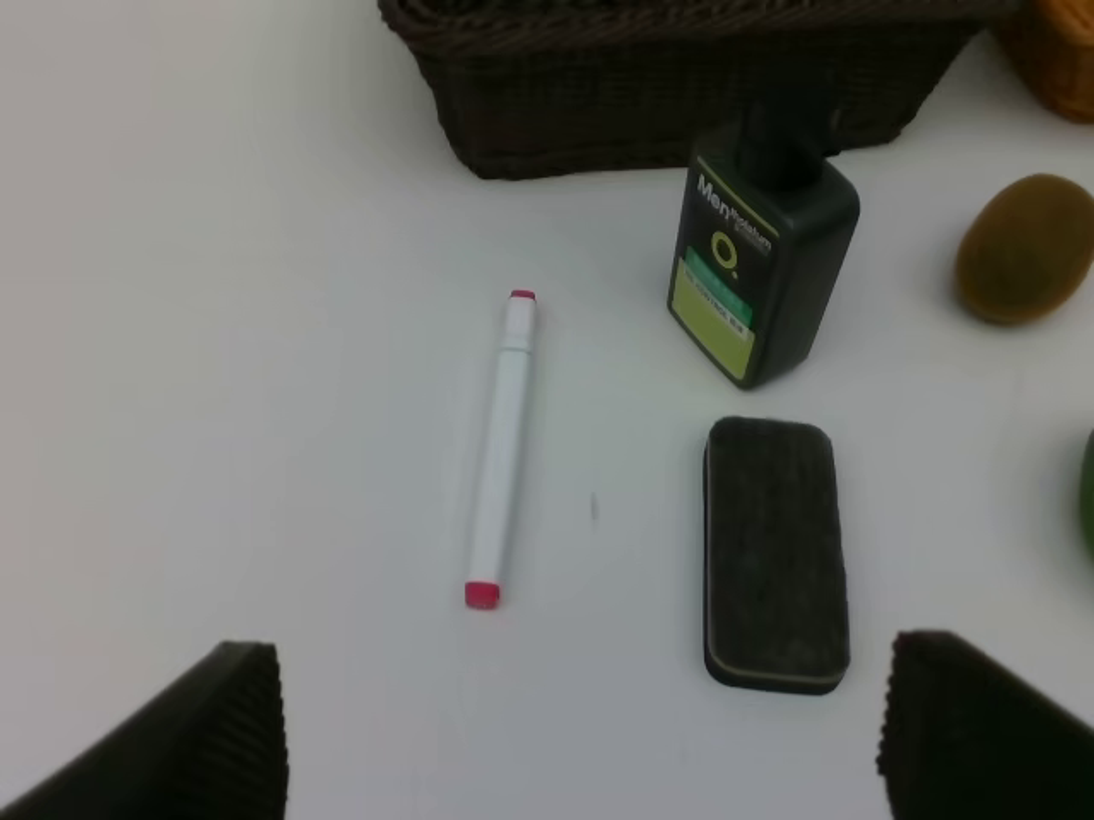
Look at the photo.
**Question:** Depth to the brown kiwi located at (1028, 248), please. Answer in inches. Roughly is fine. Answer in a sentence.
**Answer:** The brown kiwi located at (1028, 248) has a depth from the camera of 18 inches.

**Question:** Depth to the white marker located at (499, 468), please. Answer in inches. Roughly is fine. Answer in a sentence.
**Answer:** The white marker located at (499, 468) has a depth from the camera of 16 inches.

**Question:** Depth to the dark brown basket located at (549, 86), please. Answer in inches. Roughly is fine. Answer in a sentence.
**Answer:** The dark brown basket located at (549, 86) has a depth from the camera of 18 inches.

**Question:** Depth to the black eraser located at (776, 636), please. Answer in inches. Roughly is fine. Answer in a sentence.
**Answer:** The black eraser located at (776, 636) has a depth from the camera of 14 inches.

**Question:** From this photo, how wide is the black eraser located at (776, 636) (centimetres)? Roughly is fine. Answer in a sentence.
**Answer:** The real-world width of the black eraser located at (776, 636) is close to 5 centimetres.

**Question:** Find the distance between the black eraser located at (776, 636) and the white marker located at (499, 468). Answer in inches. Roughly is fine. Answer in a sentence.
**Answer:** Going straight from the black eraser located at (776, 636) to the white marker located at (499, 468) covers 5 inches.

